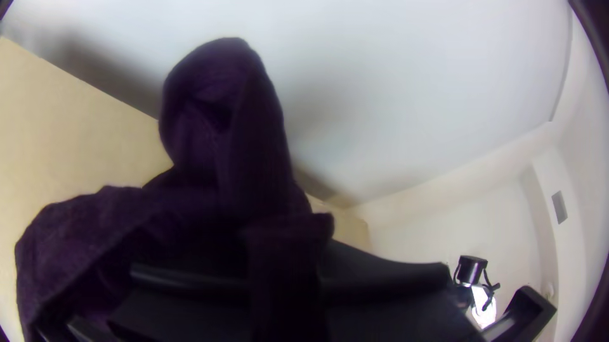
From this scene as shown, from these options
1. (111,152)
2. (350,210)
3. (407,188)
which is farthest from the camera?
(350,210)

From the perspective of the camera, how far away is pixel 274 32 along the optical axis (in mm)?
352

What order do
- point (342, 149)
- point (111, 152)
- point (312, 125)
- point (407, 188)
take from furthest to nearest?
point (407, 188) > point (342, 149) > point (312, 125) > point (111, 152)

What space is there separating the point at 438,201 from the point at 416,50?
2.953 feet

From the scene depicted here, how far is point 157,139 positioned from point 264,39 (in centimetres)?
27.1

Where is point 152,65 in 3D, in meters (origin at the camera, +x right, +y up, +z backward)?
(-0.306, 0.247, -0.376)

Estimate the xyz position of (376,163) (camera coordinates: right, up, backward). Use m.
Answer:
(0.336, 0.044, -0.795)

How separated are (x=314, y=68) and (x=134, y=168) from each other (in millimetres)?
392

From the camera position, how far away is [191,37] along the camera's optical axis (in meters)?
0.339

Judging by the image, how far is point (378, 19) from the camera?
1.038ft

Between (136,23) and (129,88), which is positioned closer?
(136,23)

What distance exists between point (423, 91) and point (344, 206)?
836 millimetres

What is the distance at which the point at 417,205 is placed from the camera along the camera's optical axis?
1038 mm

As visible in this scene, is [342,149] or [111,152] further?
[342,149]

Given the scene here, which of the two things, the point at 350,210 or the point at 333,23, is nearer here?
the point at 333,23

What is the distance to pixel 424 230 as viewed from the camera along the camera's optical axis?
42.21 inches

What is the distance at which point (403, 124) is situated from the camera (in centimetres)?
59.4

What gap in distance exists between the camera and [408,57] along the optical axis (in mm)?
386

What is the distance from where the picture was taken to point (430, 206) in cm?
100.6

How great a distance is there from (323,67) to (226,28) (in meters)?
0.218

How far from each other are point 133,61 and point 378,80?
0.574m

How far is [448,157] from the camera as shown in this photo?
769 millimetres

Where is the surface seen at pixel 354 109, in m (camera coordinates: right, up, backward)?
(0.174, 0.175, -0.544)
